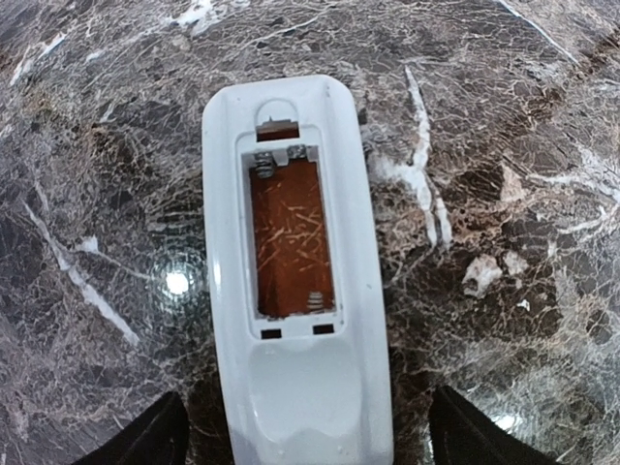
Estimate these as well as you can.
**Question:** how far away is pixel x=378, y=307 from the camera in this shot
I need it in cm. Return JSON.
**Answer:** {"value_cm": 8.8}

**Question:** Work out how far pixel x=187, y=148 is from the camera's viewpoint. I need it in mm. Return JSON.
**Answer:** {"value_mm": 113}

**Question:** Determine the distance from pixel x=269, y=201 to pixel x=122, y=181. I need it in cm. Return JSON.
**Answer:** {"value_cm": 6.1}

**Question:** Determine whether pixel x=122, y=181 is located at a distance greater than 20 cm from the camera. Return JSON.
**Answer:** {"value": false}

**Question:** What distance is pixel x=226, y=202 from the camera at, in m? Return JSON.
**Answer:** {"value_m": 0.092}

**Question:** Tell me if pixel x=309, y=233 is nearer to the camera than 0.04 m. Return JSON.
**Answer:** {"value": false}

